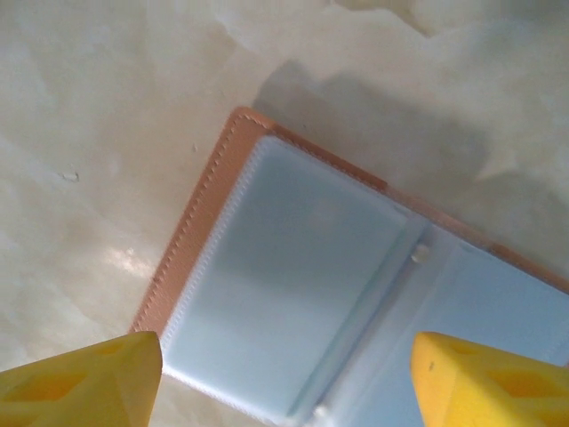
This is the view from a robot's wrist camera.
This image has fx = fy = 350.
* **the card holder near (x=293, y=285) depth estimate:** 0.122 m
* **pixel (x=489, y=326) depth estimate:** 0.125 m
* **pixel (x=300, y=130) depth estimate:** 0.121 m
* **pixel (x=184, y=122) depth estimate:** 0.123 m
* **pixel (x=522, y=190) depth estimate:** 0.122 m
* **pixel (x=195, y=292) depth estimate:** 0.125 m
